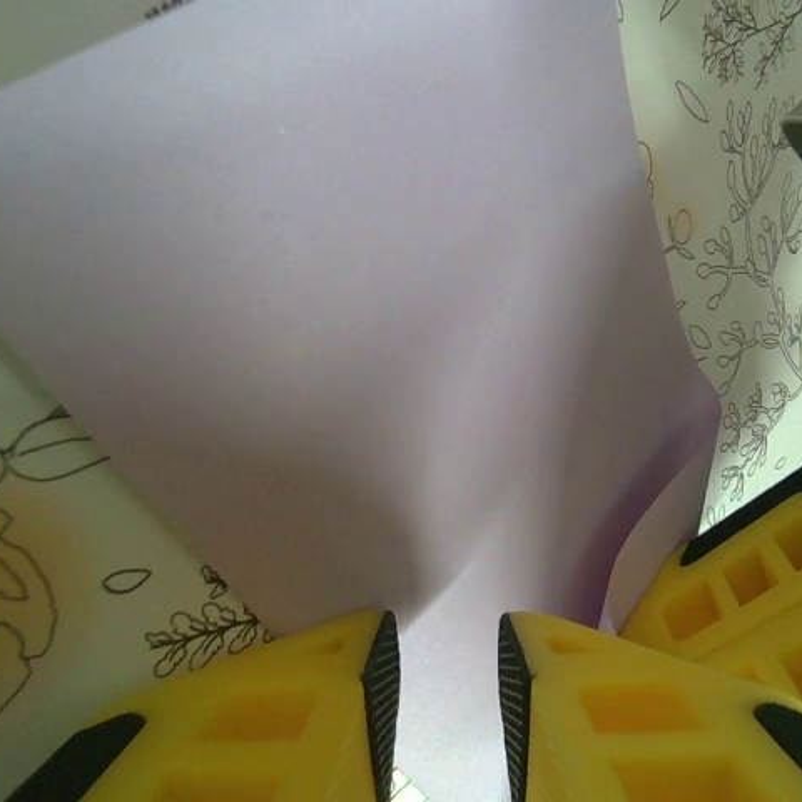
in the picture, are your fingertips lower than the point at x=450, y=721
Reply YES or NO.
NO.

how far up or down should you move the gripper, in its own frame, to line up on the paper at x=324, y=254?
Up: 5.4 cm.

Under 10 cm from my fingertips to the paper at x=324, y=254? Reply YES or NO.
YES.

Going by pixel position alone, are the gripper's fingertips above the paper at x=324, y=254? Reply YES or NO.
NO.

